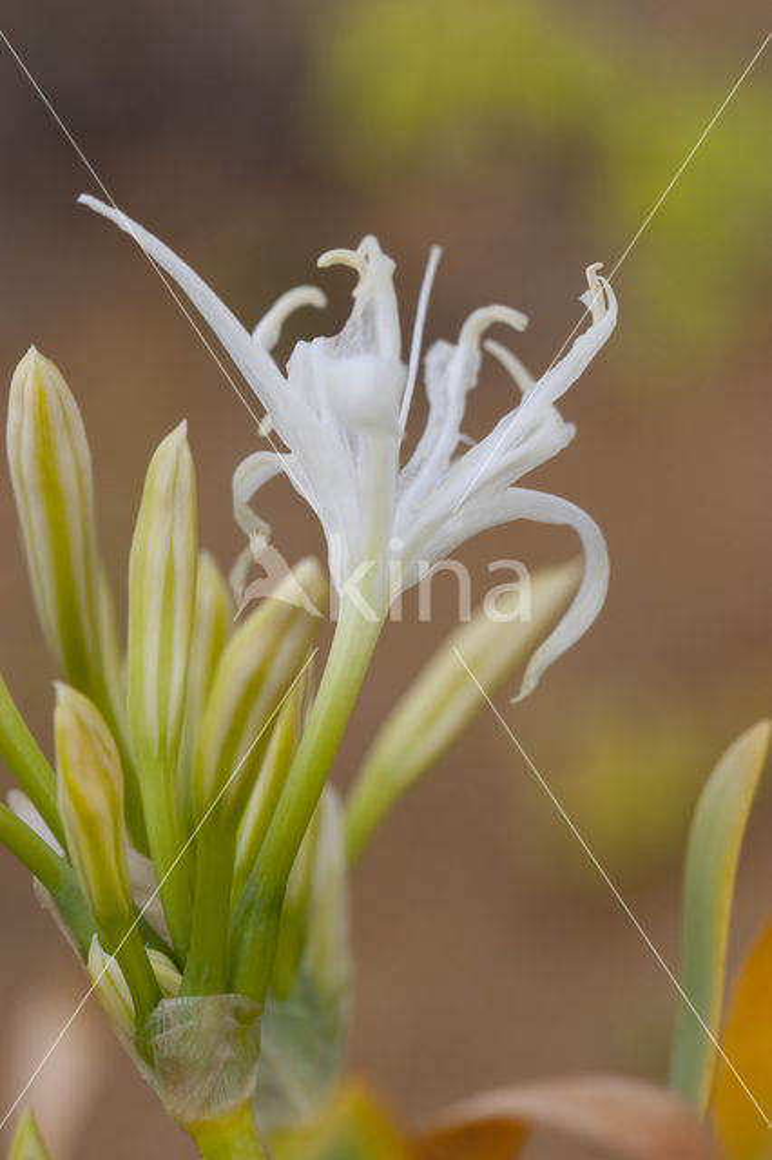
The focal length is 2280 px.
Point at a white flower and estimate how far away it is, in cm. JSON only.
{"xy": [368, 432], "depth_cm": 36.1}
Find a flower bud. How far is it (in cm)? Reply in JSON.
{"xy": [162, 662], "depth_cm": 38.9}
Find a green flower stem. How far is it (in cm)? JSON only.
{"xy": [299, 800], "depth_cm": 37.0}
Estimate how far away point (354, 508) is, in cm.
38.0
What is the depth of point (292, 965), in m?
0.42
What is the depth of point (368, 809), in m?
0.45
